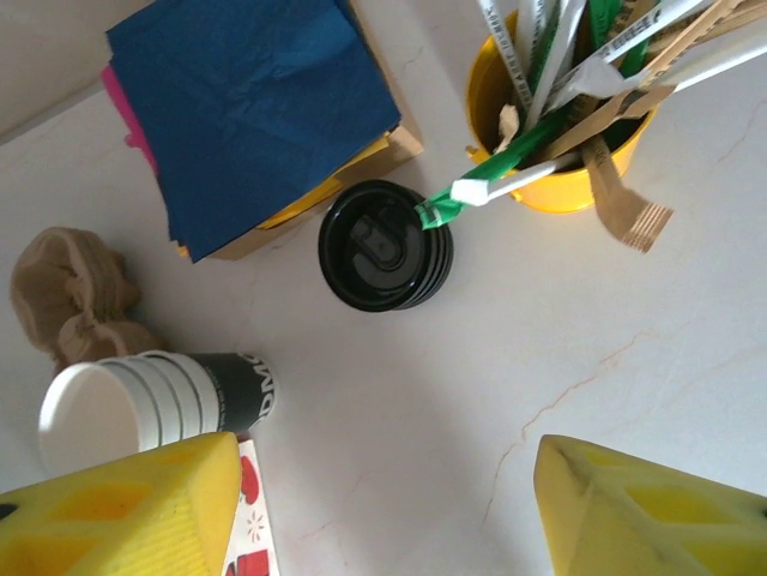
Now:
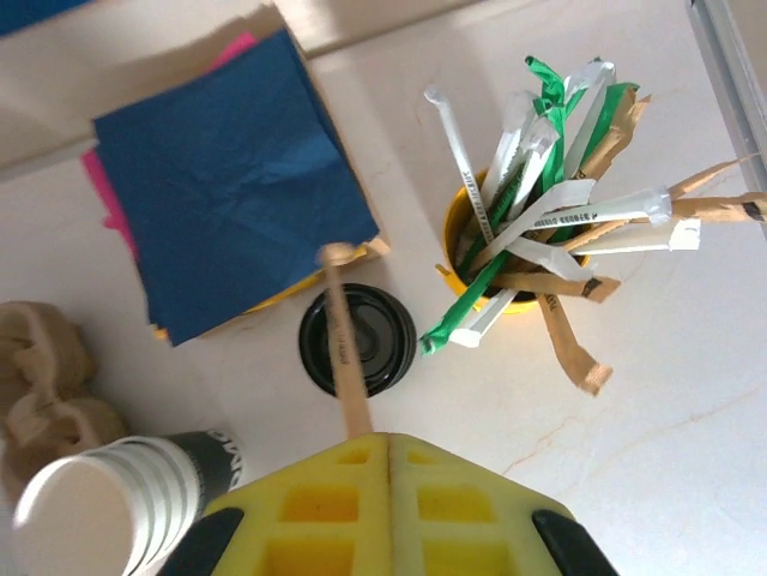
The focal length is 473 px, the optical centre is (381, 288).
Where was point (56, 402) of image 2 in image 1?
[96, 324]
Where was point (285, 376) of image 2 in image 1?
[316, 295]
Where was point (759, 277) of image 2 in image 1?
out of view
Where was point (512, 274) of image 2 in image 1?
[555, 141]
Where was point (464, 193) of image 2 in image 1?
[492, 45]
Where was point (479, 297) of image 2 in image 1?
[510, 168]
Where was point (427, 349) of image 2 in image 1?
[430, 220]
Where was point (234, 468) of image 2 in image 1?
[265, 390]
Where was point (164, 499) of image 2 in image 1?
[177, 410]
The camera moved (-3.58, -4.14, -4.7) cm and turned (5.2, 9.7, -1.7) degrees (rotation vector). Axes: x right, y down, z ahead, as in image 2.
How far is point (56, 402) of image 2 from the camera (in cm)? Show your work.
Match in image 1: (96, 324)
Lens distortion: small
With the camera's turn undone = (96, 324) rotated by (-5.2, -9.7, 1.7) degrees = (-33, 364)
Shift in x = -33 - 56 = -89 px
Pixels from centre = -33 - 381 = -414 px
Depth = (focal length · move right - pixels from centre · move ahead) / shift = (473 · (-3.58) - (-414) · (-4.7)) / (-89) = (-1693.34 - 1945.8) / (-89) = -3639.14 / (-89) = 40.9 cm
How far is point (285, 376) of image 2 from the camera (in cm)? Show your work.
Match in image 1: (316, 295)
Lens distortion: small
With the camera's turn undone = (316, 295) rotated by (-5.2, -9.7, 1.7) degrees = (230, 336)
Shift in x = 230 - 285 = -55 px
Pixels from centre = 230 - 381 = -151 px
Depth = (focal length · move right - pixels from centre · move ahead) / shift = (473 · (-3.58) - (-151) · (-4.7)) / (-55) = (-1693.34 - 709.7) / (-55) = -2403.04 / (-55) = 43.7 cm
